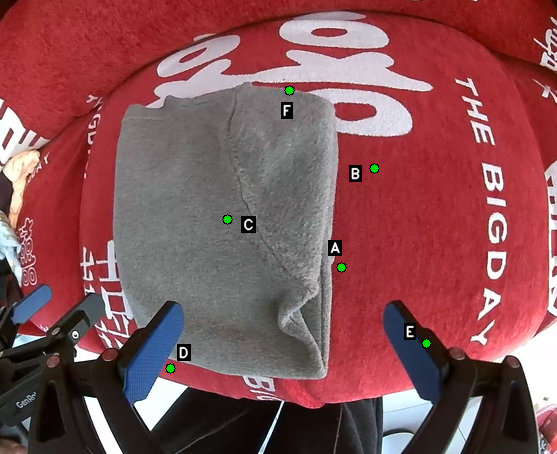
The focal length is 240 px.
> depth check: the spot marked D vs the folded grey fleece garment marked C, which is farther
I think the spot marked D.
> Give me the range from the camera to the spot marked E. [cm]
The spot marked E sits about 6.9 cm away.
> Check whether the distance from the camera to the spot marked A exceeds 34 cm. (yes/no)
no
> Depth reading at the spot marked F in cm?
18.5 cm, roughly.
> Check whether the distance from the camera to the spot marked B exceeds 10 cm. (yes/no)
yes
